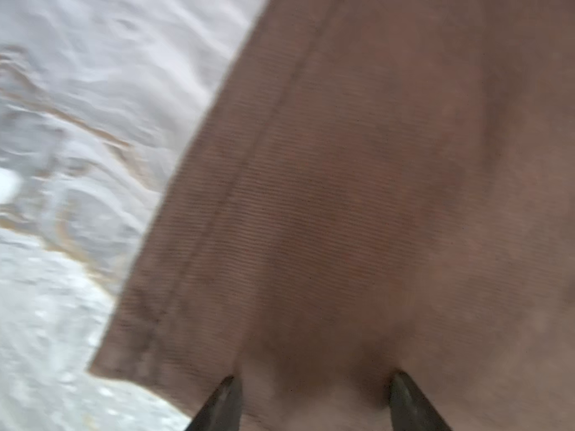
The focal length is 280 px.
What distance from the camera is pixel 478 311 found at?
0.084 metres

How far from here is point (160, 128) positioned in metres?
0.099

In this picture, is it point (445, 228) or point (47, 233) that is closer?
point (445, 228)

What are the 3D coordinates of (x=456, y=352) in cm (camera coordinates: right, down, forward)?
(5.6, 4.3, 8.6)

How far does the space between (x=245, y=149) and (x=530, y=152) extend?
88 millimetres

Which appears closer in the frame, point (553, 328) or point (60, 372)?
point (553, 328)

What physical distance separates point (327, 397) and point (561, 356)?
3.05 inches

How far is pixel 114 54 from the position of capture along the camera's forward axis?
0.100 m

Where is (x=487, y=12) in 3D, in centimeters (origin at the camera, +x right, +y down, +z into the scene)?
(5.8, -5.5, 7.9)

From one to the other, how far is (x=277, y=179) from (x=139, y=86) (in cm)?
5.4

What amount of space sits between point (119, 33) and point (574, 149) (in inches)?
5.72

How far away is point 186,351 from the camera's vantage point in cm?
10.0

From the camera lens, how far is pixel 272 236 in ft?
0.309

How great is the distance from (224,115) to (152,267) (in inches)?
2.16

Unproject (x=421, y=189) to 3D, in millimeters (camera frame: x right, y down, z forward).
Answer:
(43, -8, 86)

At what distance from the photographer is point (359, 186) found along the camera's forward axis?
0.089 metres

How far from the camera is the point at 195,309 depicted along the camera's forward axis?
3.90 inches

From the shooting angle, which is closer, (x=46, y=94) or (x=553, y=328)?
(x=553, y=328)

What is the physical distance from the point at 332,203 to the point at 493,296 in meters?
0.059

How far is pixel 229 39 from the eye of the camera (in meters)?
0.094

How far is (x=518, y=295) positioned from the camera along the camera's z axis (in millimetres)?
82
